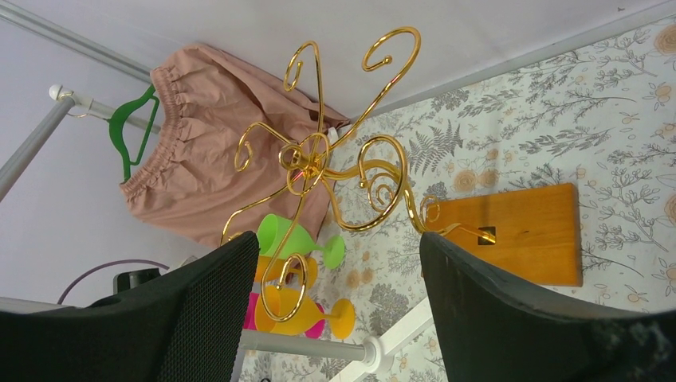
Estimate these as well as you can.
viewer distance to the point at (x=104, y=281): 778 mm
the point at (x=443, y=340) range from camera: 119 mm
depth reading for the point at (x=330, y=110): 856 mm
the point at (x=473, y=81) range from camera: 595 mm
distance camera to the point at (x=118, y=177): 800 mm
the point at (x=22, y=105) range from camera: 708 mm
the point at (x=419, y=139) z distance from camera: 656 mm
